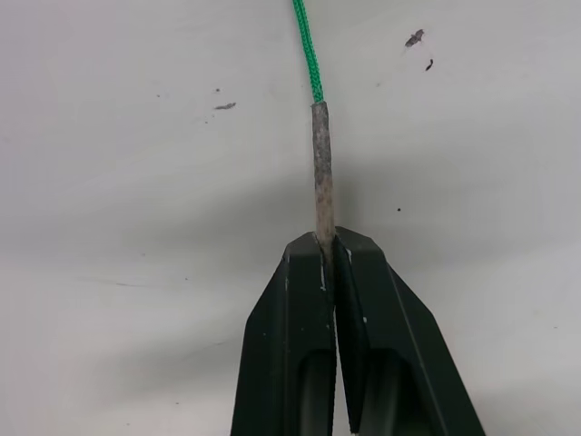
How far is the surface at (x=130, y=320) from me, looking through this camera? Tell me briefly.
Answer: About 10 centimetres.
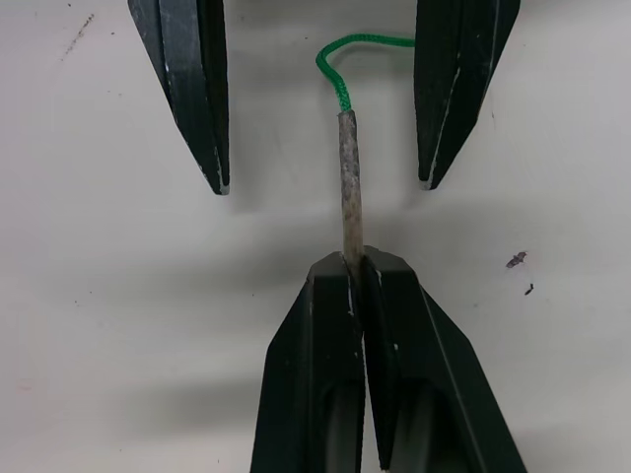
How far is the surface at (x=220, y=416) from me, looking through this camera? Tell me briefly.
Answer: About 11 centimetres.
